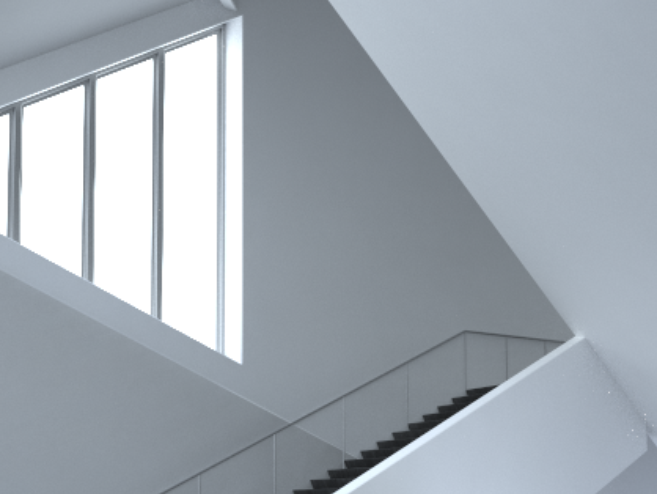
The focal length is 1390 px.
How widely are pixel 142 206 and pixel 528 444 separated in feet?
26.0

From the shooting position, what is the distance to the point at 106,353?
68.4 ft

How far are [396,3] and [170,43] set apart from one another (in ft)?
28.5

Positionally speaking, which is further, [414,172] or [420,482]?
[414,172]

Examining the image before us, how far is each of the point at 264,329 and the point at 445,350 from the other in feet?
13.8

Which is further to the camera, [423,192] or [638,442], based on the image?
[423,192]

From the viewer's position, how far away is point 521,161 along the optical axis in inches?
624

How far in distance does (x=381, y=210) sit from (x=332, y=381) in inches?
132

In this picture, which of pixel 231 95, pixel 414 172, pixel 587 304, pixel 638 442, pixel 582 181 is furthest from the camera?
pixel 414 172

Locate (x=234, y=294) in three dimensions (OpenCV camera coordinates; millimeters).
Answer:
(-1538, 792, 22857)

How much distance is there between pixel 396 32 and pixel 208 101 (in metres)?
8.58

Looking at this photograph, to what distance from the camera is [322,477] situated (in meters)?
23.3

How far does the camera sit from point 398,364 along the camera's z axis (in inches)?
975

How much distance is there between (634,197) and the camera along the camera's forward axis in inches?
572

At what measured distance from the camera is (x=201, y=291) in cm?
2294

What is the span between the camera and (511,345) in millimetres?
26767

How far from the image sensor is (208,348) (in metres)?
22.1

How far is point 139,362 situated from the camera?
2121cm

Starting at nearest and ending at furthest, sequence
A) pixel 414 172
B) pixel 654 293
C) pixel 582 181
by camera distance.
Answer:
pixel 582 181, pixel 654 293, pixel 414 172

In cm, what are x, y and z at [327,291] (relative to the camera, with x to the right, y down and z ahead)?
(-2, 78, 2393)

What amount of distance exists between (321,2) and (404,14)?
10027 mm

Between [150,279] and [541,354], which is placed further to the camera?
[541,354]

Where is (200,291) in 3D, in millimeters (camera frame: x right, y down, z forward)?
(-2113, 743, 22922)
